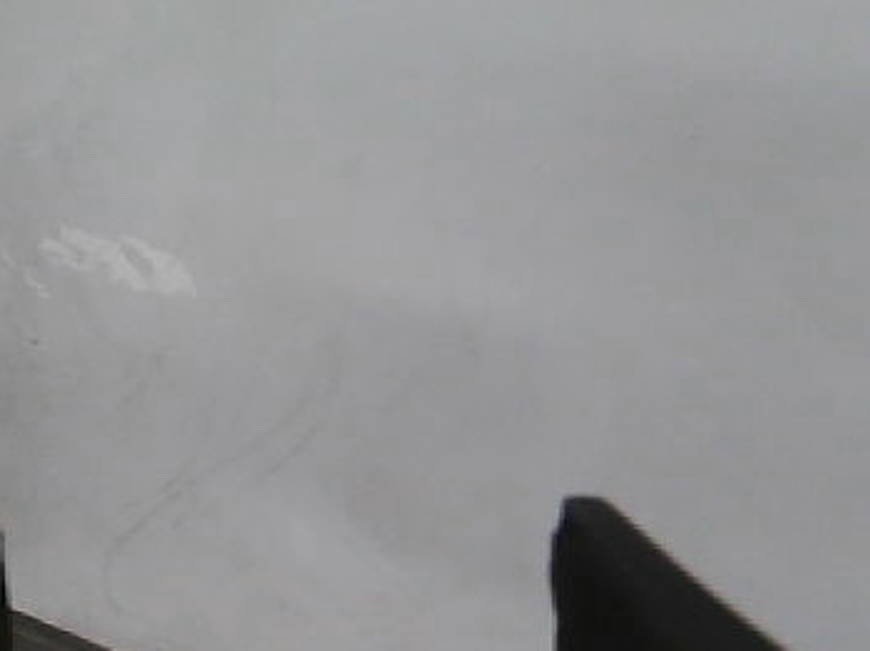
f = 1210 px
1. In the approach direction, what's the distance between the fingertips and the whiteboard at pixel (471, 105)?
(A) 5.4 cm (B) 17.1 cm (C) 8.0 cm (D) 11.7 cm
(B)
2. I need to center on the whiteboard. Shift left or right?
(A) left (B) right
(B)
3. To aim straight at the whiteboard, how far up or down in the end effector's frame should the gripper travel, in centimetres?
0.5 cm up
